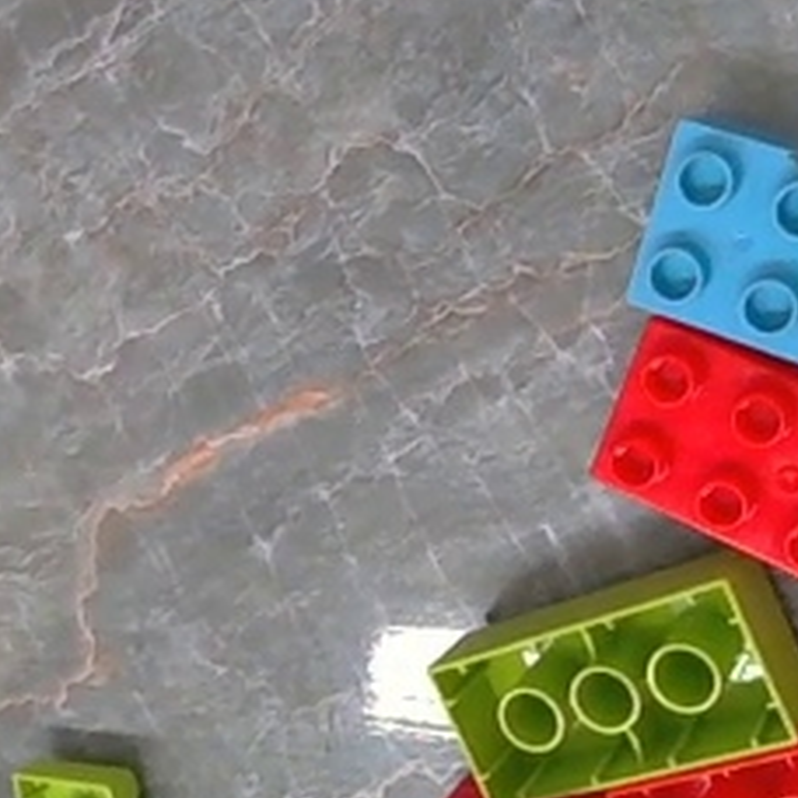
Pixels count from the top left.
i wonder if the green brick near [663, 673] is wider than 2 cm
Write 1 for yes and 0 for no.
1

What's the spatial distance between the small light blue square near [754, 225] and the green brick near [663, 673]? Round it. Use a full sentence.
The vector from the small light blue square near [754, 225] to the green brick near [663, 673] has a length of 8 cm.

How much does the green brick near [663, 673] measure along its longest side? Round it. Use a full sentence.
The estimated length of the green brick near [663, 673] is 7 cm.

